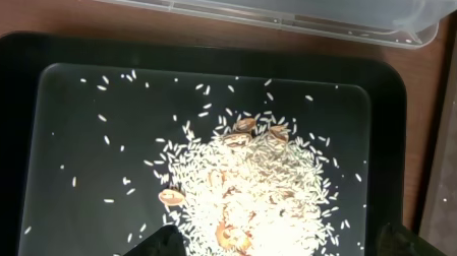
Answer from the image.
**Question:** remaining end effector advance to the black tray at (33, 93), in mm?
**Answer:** 150

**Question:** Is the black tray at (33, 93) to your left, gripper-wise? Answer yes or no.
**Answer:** yes

